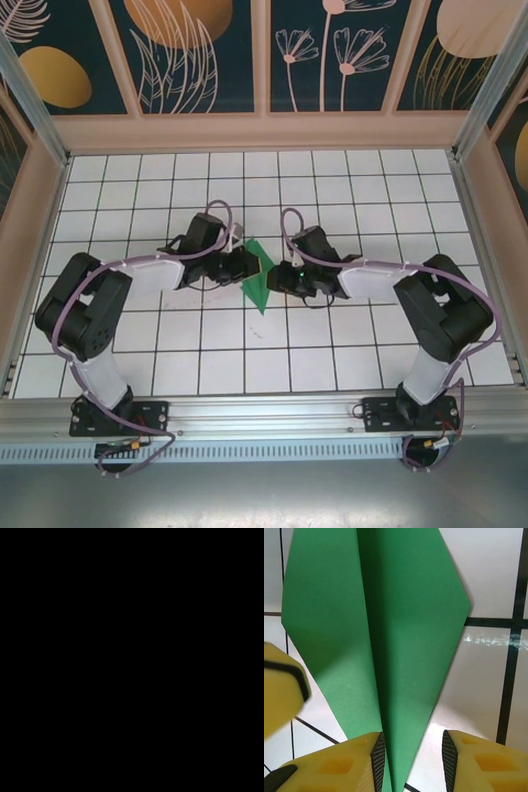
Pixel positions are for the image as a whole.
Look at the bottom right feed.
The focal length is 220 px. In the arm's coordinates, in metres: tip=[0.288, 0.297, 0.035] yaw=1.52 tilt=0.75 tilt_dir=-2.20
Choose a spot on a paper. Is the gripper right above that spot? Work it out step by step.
Paper: at (382, 627)
Spot straight below the gripper: (442, 725)
Gap right in the picture ≈ -0.035 m
Gap up in the picture ≈ 0.051 m
Picture right, in the arm's axes = (cos(yaw), sin(yaw)) = (cos(1.52), sin(1.52)) = (0.051, 0.999)
Picture up, in the arm's axes = (-sin(yaw), cos(yaw)) = (-0.999, 0.051)
Move = gap right × picture right + gap up × picture up = -0.035 × (0.051, 0.999) + 0.051 × (-0.999, 0.051) = (-0.053, -0.032) m
Goal = tip + move = (0.288, 0.297) + (-0.053, -0.032) = (0.235, 0.265) m
Distance to move = √((-0.053)² + (-0.032)²) = 0.062 m
Lined up (within 0.02 m)? 0.062 ≥ 0.02, so no
